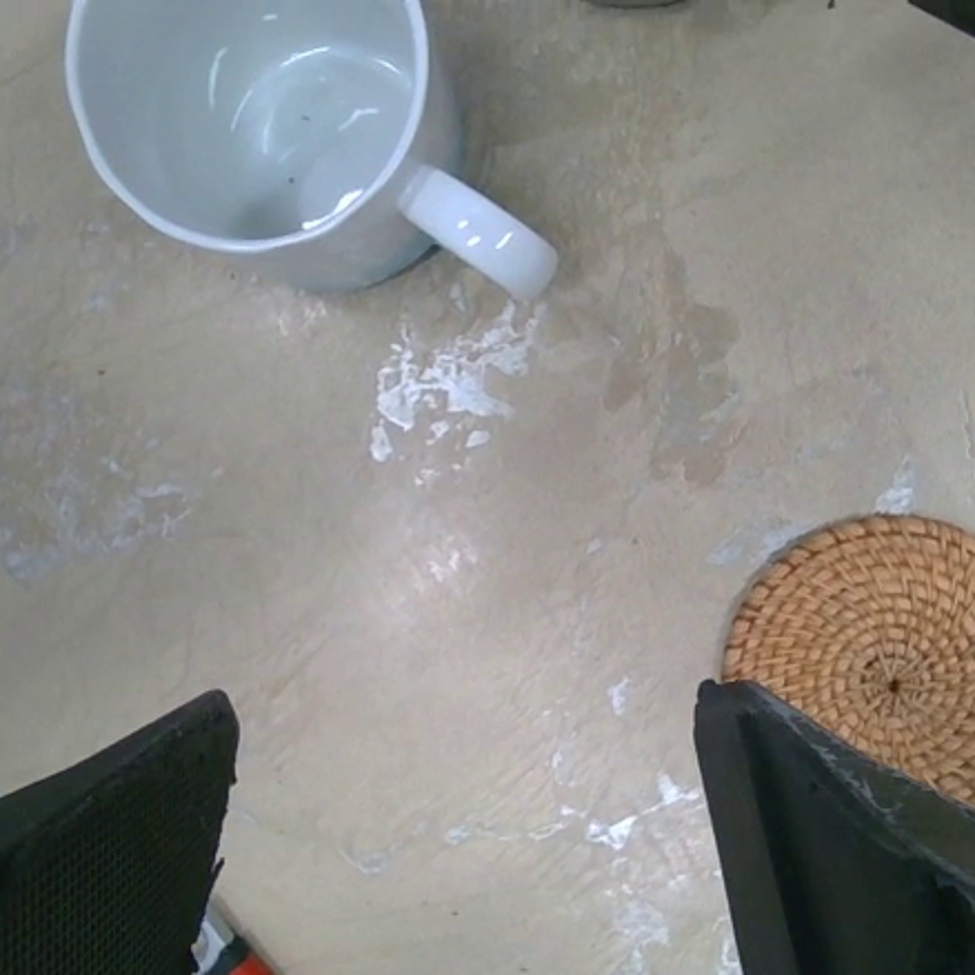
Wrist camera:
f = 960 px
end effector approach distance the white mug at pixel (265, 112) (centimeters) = 22
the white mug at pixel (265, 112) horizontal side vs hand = left
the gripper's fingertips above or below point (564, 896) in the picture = above
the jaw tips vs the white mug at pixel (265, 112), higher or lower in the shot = lower
